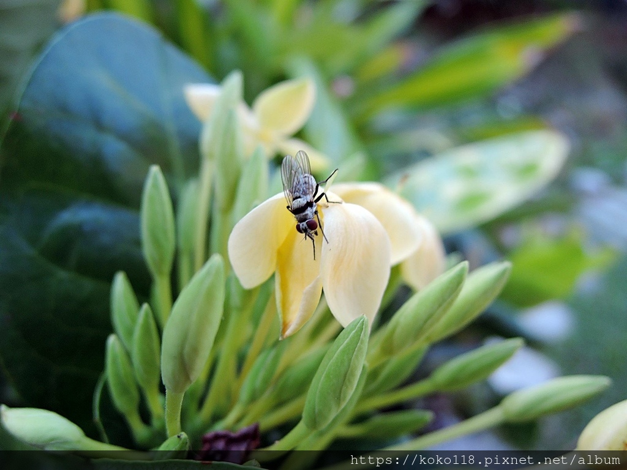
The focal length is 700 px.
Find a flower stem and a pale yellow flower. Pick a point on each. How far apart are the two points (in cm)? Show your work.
Flower stem: pixel (453, 431), depth: about 7.0 cm
Pale yellow flower: pixel (310, 275), depth: about 5.4 cm
Offset across the image: about 2.2 cm
Depth offset = 7.0 - 5.4 = 1.6 cm
Distance = sqrt(offset across the image^2 + depth offset^2) = sqrt(2.2^2 + 1.6^2) = 2.7 cm
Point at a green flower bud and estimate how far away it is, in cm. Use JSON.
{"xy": [192, 325], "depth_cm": 5.2}
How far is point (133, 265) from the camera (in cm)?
8.0
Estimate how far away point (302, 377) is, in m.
0.064
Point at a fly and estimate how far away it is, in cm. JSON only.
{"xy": [304, 194], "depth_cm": 5.5}
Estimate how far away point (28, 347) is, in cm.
6.9
